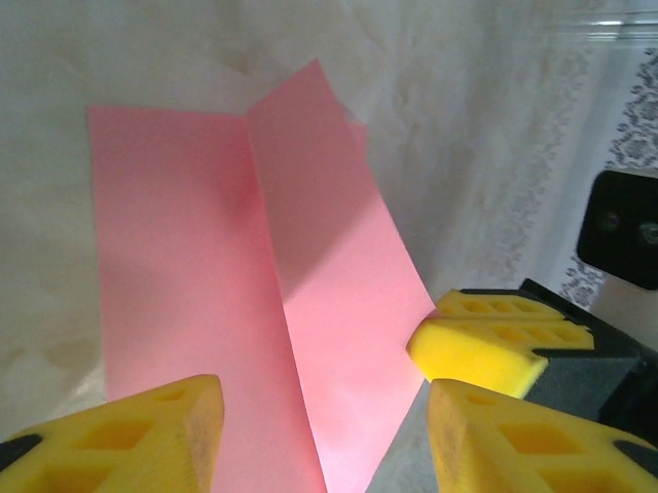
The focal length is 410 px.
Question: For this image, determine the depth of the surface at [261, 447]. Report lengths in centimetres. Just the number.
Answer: 15.6

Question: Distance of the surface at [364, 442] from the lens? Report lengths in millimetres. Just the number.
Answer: 153

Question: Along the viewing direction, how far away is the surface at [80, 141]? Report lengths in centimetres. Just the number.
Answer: 7.6

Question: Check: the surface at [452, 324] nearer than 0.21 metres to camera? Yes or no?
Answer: Yes.

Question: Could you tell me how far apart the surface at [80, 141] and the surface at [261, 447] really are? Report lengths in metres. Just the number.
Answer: 0.128

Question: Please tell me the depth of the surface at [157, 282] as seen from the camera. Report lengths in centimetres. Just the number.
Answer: 9.8

